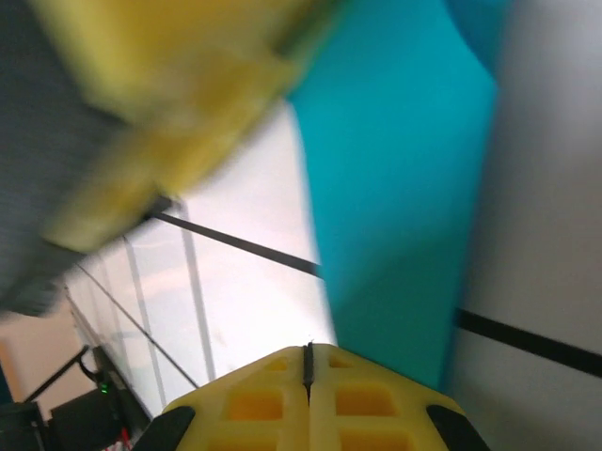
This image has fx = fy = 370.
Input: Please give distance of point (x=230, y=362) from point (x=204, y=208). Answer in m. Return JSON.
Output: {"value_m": 0.07}
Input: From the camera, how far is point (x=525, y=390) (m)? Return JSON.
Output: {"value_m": 0.07}
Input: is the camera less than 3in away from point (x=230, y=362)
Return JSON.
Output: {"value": false}
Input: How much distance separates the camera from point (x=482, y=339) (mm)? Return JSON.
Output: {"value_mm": 71}
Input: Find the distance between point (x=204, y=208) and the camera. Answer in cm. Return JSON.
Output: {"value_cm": 15}
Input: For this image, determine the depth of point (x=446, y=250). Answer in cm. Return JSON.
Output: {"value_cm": 7}
